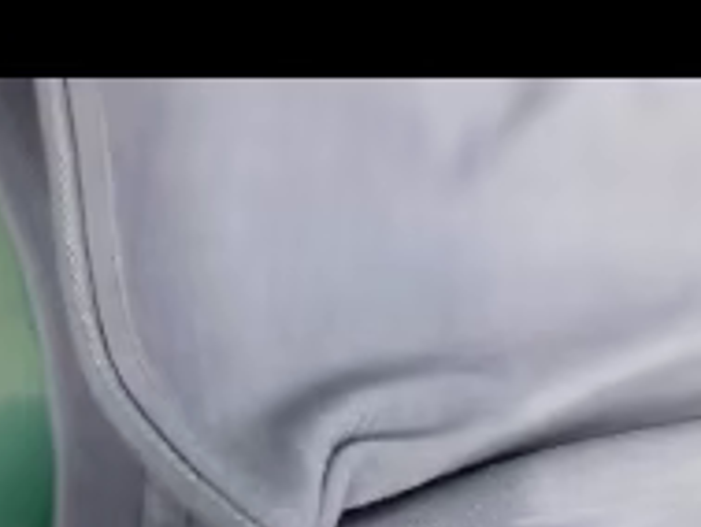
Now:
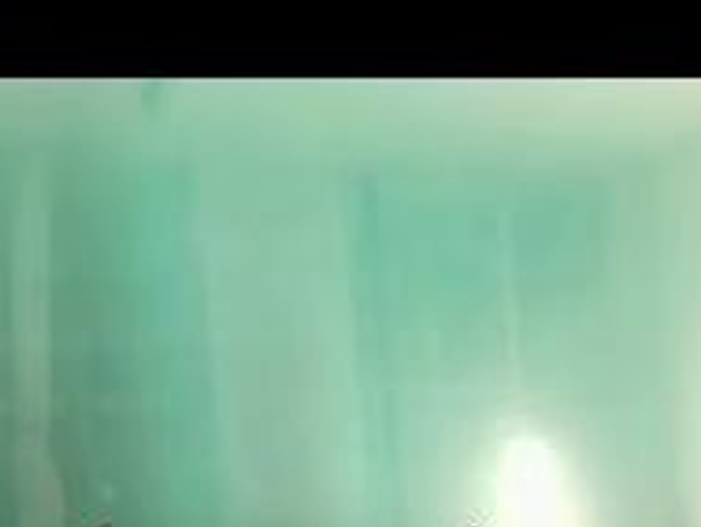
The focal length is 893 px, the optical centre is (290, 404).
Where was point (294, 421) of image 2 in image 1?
out of view
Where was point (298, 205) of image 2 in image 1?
out of view
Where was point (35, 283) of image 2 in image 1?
out of view
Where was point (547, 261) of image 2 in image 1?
out of view
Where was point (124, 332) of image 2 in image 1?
out of view
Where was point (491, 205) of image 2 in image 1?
out of view
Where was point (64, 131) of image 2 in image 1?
out of view
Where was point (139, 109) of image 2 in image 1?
out of view
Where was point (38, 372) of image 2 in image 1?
out of view
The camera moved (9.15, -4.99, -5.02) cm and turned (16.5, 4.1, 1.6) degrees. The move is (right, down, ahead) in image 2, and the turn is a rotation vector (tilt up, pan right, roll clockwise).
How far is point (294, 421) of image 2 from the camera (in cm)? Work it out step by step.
Same point in image 1: out of view, so can't triangulate
Depth by eye ≈ 33.4 cm
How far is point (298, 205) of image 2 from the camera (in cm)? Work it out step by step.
Same point in image 1: out of view, so can't triangulate
Depth by eye ≈ 34.6 cm
